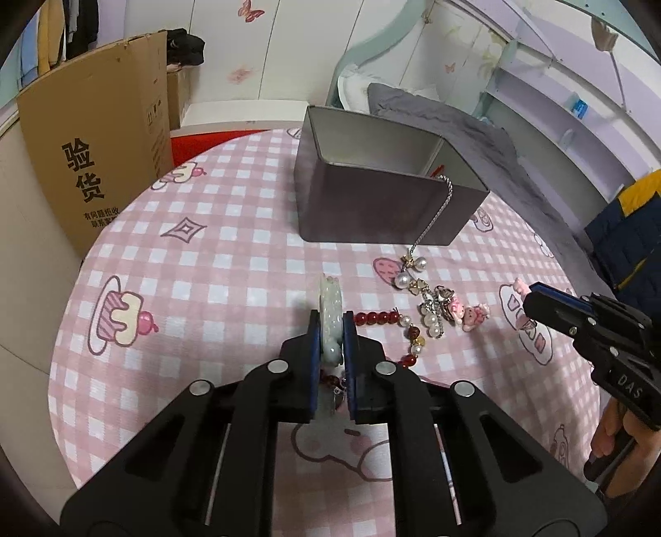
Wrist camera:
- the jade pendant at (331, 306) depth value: 11.9 cm
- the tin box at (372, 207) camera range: 16.4 cm
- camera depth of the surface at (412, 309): 16.9 cm
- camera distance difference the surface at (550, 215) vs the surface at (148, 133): 35.8 cm
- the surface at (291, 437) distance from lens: 10.2 cm
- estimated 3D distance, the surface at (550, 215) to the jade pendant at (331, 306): 128.1 cm
